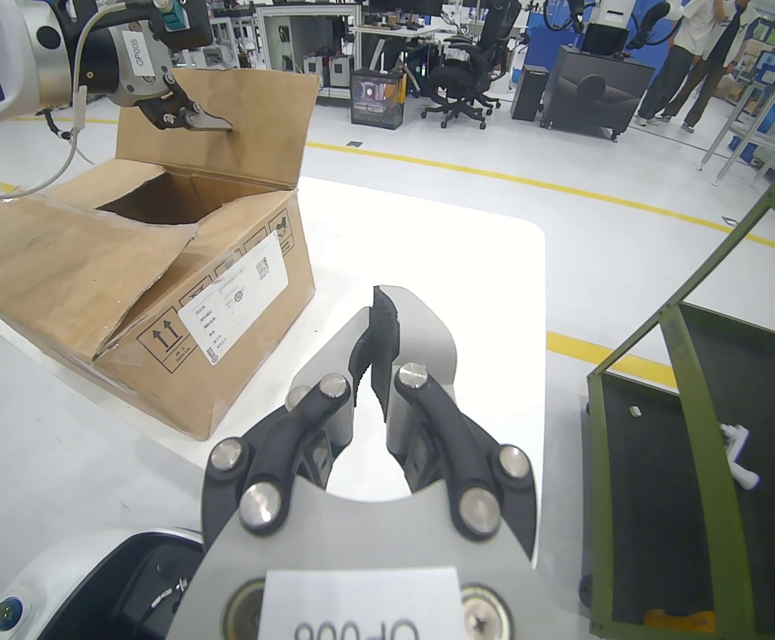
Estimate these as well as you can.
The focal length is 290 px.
If this photo were printed as a transparency, would the cardboard box at (160, 272) appear on the left or right when viewed face-down? -> right
Relative to the cardboard box at (160, 272), is steering to the right a move toward or away from it? -> away from
